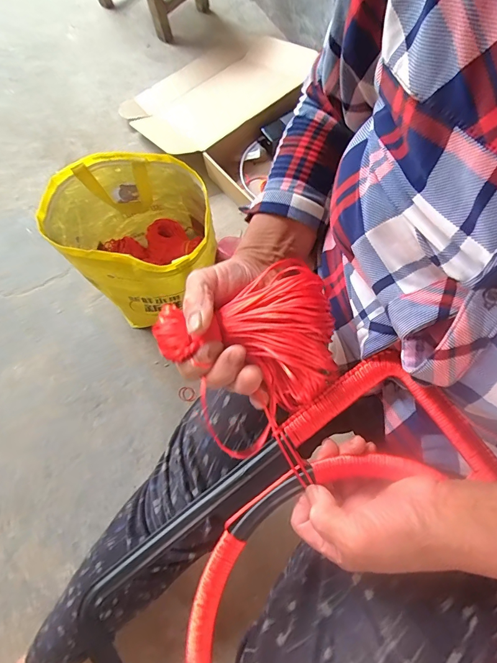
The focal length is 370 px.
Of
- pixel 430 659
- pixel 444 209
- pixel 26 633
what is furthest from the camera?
pixel 26 633

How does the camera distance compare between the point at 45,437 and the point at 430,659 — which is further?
the point at 45,437

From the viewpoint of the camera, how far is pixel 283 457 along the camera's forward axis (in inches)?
11.81

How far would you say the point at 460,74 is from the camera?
0.580 feet

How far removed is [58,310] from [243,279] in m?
0.627

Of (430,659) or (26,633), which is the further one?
(26,633)

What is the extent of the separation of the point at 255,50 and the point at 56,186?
67.9cm

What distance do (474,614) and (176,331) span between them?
0.307 metres

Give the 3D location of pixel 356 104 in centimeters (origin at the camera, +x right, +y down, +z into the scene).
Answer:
(9.2, -19.2, 30.0)

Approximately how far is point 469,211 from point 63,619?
2.257 ft

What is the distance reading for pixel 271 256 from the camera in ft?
1.127

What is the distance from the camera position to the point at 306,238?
0.359 metres

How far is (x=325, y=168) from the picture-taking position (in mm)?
355

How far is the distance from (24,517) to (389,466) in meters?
0.690

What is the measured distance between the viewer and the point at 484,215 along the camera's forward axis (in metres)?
0.195

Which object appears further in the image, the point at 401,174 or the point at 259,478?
the point at 259,478

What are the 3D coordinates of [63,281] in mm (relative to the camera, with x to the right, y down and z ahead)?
(-402, -112, 823)

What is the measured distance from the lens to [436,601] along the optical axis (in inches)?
10.90

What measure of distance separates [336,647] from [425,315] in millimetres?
263

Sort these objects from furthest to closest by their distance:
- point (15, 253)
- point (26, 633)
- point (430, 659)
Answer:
point (15, 253)
point (26, 633)
point (430, 659)

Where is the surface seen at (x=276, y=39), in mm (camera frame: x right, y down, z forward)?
(72, -741, 910)

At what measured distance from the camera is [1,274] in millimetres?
837

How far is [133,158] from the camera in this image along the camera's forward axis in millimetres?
584
